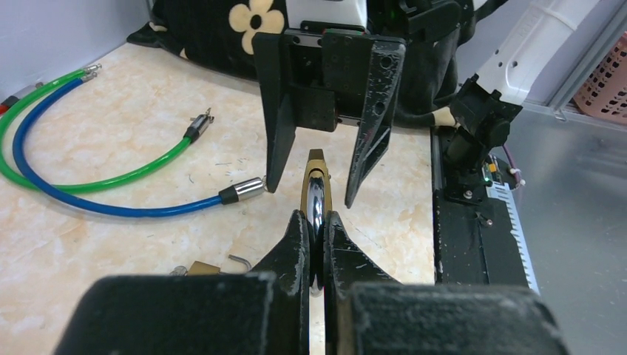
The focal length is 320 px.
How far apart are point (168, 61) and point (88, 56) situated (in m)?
0.16

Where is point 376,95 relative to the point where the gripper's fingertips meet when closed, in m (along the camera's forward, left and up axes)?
(0.080, -0.042, 0.078)

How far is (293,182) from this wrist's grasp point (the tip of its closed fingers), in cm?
34.5

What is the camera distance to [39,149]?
47.4 cm

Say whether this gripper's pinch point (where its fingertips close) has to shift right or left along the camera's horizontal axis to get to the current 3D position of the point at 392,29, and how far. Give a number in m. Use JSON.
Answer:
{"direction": "right", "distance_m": 0.069}

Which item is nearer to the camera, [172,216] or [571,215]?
[172,216]

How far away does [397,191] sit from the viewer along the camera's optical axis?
1.668 ft

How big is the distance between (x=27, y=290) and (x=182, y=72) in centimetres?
48.1

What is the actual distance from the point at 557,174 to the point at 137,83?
815 millimetres

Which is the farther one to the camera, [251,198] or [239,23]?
[239,23]

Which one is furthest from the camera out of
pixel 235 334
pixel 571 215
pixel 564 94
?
pixel 564 94

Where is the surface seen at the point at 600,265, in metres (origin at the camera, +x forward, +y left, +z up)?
(0.447, -0.399, -0.125)

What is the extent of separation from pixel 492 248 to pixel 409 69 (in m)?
0.32

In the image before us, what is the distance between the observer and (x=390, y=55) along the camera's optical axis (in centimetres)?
21.2

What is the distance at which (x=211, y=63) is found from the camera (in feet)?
2.20

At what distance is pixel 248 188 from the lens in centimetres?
44.5

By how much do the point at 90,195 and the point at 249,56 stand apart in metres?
0.36

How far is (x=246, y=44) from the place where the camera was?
59.7 centimetres

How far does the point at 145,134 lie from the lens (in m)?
0.53

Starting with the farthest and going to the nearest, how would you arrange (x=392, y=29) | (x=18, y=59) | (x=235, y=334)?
1. (x=18, y=59)
2. (x=392, y=29)
3. (x=235, y=334)

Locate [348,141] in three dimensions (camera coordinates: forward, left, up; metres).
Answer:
(0.579, -0.054, 0.065)

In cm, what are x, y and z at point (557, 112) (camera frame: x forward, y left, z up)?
(73.8, -55.9, 15.1)

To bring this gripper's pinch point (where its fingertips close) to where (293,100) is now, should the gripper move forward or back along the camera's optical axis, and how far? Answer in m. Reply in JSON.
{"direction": "forward", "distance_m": 0.131}

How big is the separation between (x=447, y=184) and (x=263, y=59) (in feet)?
1.27

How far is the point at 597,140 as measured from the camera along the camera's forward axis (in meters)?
0.68

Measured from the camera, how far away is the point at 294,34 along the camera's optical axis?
238 millimetres
